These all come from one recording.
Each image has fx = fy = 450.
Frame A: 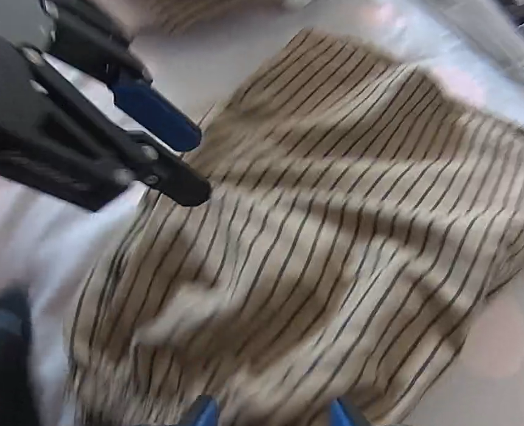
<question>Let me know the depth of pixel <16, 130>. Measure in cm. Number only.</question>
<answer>12.6</answer>
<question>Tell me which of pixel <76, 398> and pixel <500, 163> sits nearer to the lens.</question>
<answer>pixel <76, 398></answer>
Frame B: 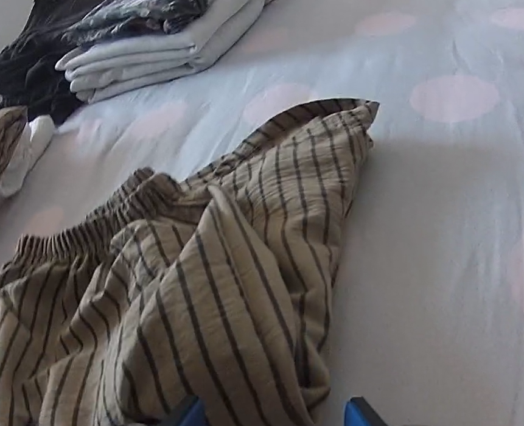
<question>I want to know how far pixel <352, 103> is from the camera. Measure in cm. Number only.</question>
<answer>30.4</answer>
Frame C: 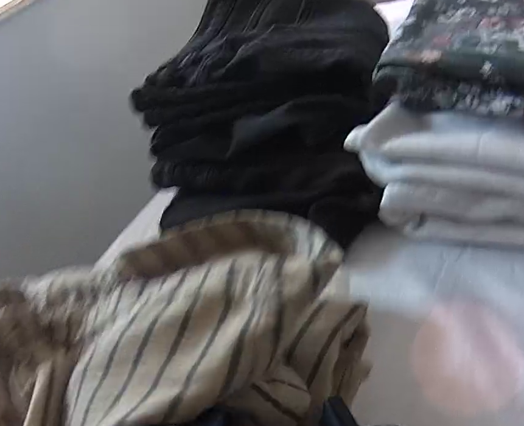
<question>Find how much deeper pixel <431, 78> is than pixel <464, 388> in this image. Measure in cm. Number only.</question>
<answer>4.0</answer>
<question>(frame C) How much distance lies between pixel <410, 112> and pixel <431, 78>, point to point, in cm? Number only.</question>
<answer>3.0</answer>
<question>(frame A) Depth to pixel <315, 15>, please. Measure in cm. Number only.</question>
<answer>51.9</answer>
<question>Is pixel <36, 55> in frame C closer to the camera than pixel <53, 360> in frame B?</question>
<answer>no</answer>
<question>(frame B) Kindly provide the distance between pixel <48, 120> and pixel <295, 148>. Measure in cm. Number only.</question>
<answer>47.0</answer>
